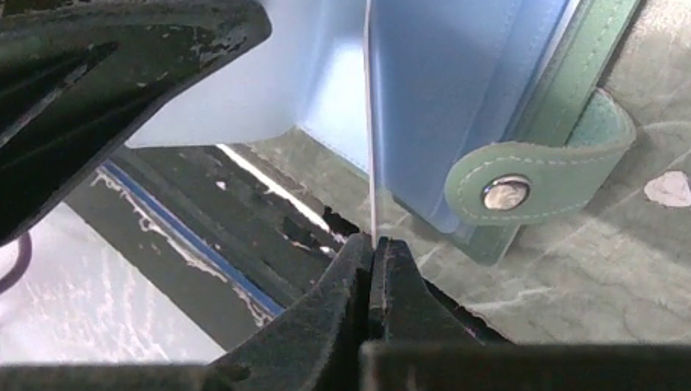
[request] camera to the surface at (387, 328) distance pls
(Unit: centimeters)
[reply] 9.2 cm.
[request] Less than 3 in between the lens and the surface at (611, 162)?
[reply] No.
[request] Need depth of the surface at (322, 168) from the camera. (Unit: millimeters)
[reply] 220 mm.
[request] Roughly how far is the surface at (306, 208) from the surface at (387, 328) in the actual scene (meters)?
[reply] 0.144 m.
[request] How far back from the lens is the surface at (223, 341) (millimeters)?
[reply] 317 mm.
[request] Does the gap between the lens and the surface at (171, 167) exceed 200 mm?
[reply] Yes.
